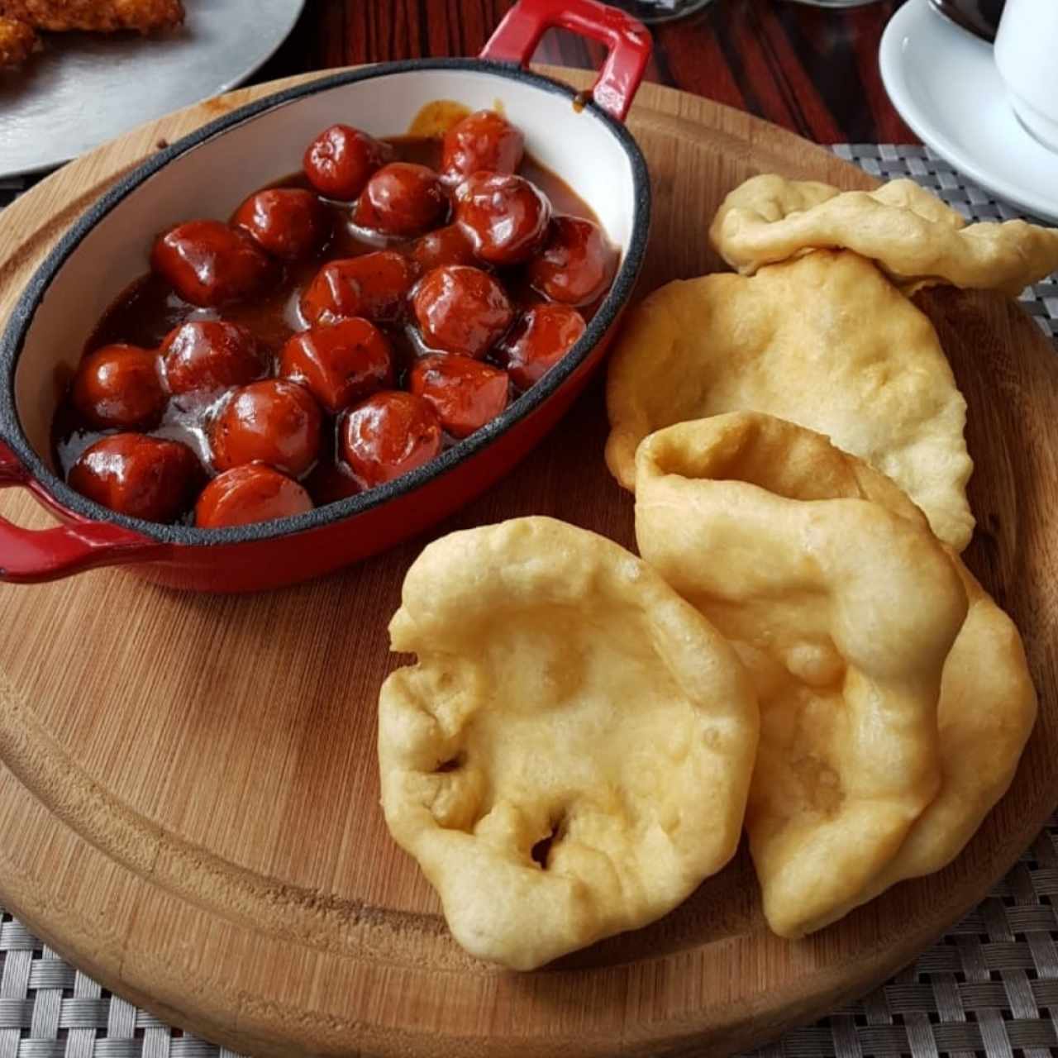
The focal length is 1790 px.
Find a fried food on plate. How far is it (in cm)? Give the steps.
Location: (839, 655)
Opposite edges: (737, 414), (928, 871)
Apparent size = √((928 − 737)² + (871 − 414)²) = 495 px
Physical size ≈ 9.9 cm
Depth = focal length × physical size / apparent size = 1790 × 9.9 / 495 = 35.8 cm
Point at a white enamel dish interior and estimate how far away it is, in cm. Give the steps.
Location: (282, 155)
Opposite edges: (32, 321), (565, 97)
Apparent size = √((565 − 32)² + (321 − 97)²) = 578 px
Physical size ≈ 15.0 cm
Depth = focal length × physical size / apparent size = 1790 × 15.0 / 578 = 46.5 cm
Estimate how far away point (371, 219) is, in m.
0.462
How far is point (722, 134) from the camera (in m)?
0.518
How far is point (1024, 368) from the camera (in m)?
0.458
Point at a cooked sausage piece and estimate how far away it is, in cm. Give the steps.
Location: (139, 476)
Opposite edges: (70, 468), (200, 483)
Apparent size = √((200 − 70)² + (483 − 468)²) = 131 px
Physical size ≈ 2.9 cm
Depth = focal length × physical size / apparent size = 1790 × 2.9 / 131 = 39.6 cm
